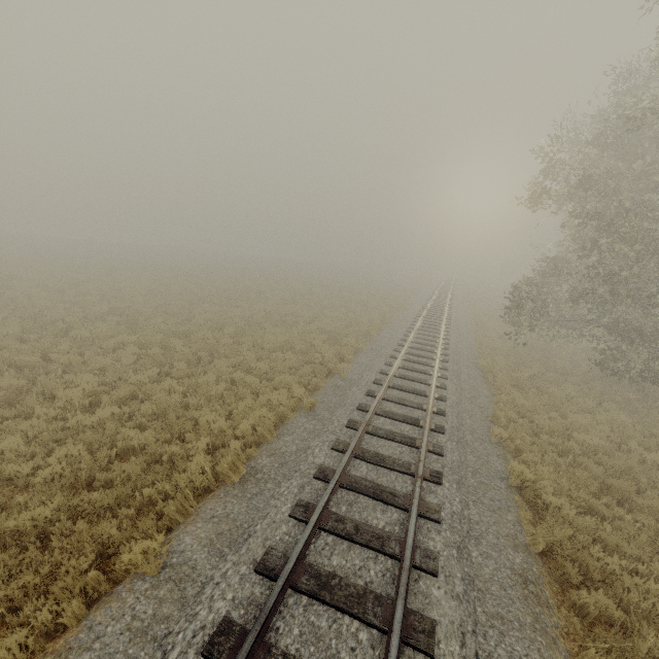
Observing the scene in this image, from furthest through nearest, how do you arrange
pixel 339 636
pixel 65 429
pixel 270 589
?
pixel 65 429
pixel 270 589
pixel 339 636

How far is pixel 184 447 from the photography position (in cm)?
773

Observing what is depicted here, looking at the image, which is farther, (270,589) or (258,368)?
(258,368)

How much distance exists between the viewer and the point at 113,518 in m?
5.99

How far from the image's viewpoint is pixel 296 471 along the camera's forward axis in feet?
22.8

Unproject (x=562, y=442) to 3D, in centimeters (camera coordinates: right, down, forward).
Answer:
(738, 357, 1043)

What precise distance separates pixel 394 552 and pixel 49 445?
7724 millimetres

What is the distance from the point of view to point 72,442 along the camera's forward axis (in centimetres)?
729

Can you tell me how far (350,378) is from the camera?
1223cm

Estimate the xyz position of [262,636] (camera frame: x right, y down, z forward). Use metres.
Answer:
(-0.80, 3.63, 3.90)

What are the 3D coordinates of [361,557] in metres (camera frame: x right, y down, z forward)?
(0.50, 3.54, 5.12)

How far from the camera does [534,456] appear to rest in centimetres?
940

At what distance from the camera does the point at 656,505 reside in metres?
7.39

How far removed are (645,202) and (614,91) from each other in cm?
710

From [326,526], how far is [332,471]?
4.55 ft

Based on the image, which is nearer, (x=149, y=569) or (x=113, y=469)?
(x=149, y=569)

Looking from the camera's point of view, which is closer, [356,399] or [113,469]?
[113,469]

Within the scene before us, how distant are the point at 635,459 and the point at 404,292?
3110 cm

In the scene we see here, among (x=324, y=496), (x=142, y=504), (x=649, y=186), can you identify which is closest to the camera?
(x=324, y=496)

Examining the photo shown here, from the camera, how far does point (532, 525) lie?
22.5 ft

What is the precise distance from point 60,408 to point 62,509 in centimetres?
447

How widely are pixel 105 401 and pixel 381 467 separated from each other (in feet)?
25.1
